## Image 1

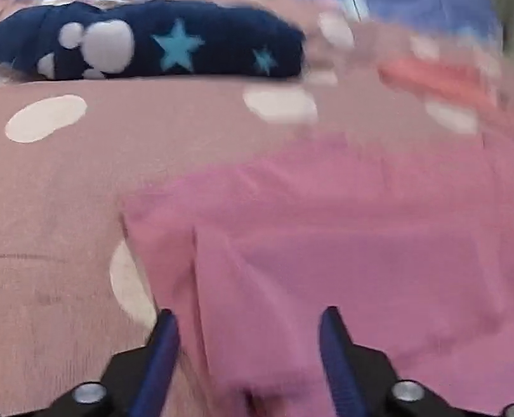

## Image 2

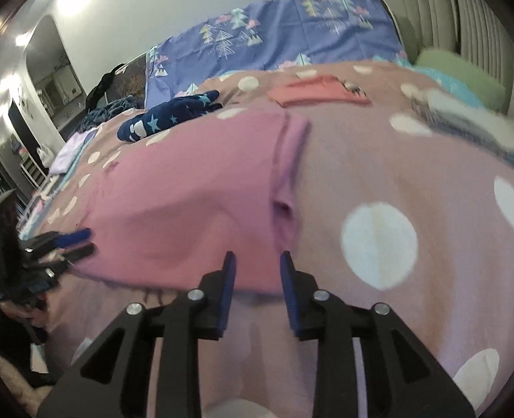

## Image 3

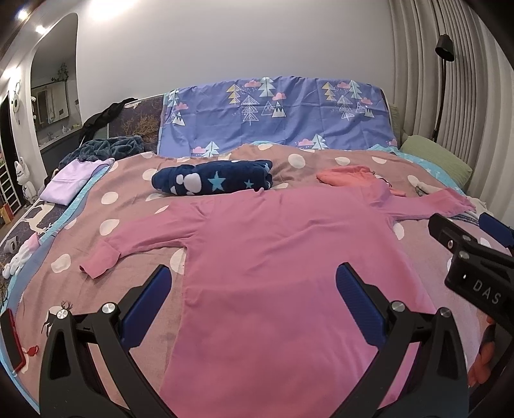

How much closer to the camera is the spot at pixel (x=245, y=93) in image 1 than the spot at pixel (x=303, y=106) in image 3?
71.3 cm
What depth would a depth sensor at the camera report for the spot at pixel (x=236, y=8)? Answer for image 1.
39.6 cm
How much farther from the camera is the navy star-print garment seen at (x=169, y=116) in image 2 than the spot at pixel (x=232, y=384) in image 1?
35.5 cm
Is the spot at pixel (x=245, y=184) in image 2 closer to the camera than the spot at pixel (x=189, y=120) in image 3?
Yes
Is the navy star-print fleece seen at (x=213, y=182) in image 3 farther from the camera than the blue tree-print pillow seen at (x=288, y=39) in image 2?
No
